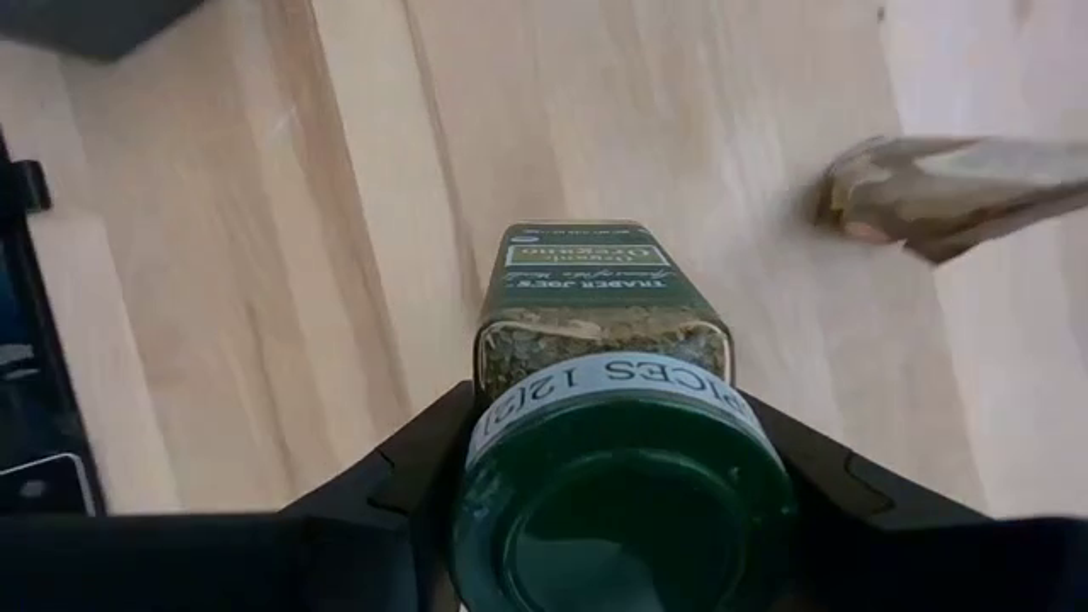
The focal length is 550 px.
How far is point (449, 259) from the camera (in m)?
0.254
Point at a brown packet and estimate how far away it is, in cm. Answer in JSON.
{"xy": [935, 194], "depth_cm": 14.3}
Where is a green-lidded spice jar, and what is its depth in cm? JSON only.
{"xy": [629, 509], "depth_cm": 6.5}
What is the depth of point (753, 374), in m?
0.238
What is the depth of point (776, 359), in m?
0.236
